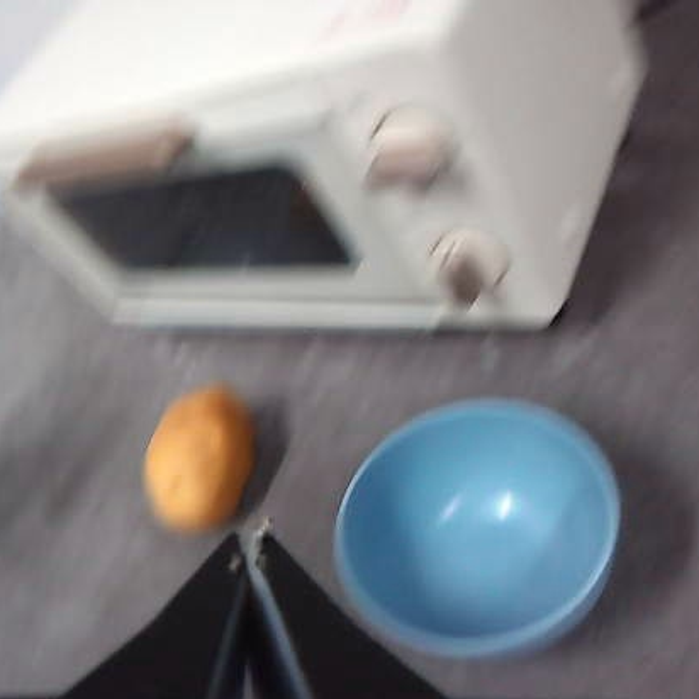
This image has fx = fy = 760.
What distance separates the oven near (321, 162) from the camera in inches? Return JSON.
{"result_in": 14.8}
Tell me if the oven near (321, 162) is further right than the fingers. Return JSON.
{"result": true}
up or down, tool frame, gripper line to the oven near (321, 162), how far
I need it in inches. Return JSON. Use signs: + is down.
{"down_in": -1.9}
